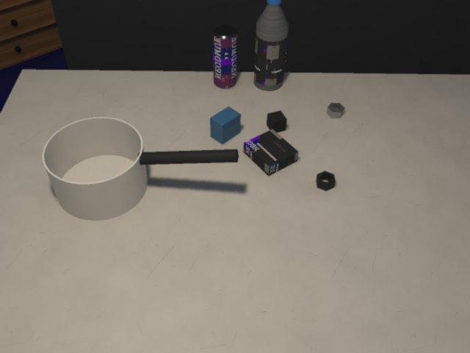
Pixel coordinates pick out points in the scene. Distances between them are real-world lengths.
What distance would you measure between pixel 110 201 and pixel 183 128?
268 millimetres

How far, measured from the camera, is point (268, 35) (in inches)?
42.13

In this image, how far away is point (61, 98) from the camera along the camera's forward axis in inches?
44.94

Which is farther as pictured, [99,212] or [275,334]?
[99,212]

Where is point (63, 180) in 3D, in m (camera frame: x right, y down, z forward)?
(-0.278, 0.007, 0.837)

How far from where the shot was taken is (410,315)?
0.781 meters

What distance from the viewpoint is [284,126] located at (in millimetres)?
1066

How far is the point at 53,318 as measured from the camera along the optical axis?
77.1 centimetres

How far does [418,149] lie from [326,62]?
0.620 m

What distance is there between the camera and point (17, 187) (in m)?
0.953

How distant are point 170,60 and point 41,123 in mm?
585

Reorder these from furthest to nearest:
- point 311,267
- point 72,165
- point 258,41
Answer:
1. point 258,41
2. point 72,165
3. point 311,267

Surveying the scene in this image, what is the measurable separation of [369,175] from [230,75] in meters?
0.382

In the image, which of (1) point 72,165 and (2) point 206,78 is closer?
(1) point 72,165

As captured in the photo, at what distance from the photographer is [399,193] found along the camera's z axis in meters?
0.955

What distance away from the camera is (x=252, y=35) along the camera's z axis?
151.2 cm

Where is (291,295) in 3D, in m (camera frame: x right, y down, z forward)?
(0.087, 0.184, 0.803)
